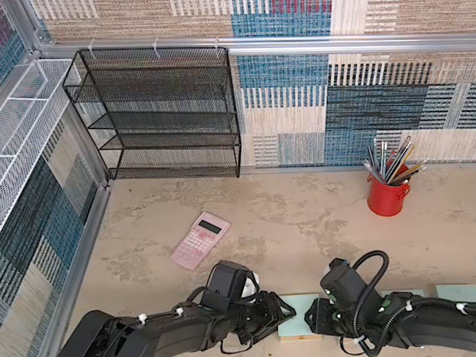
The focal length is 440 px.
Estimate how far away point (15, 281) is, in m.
0.88
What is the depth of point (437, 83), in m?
1.07
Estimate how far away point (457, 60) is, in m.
1.02
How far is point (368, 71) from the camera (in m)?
1.04
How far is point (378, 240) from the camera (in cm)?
109.3
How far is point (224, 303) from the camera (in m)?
0.75
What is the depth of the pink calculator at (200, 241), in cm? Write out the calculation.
Actual size ≈ 15.7 cm
Edge pixels: (181, 266), (219, 216)
Size in the image = √((219 − 181)² + (266 − 216)²) = 63 px
Depth = focal length × actual size / size in the image = 440 × 15.7 / 63 = 109.7 cm
